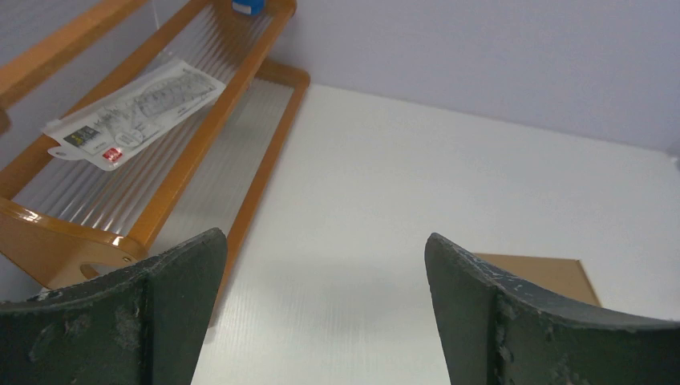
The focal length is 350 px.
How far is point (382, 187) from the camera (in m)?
0.575
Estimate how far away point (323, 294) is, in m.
0.446
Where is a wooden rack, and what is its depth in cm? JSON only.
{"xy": [190, 161], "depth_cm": 33.7}
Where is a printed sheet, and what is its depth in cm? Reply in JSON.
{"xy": [132, 112], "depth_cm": 36.2}
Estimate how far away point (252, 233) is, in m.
0.482
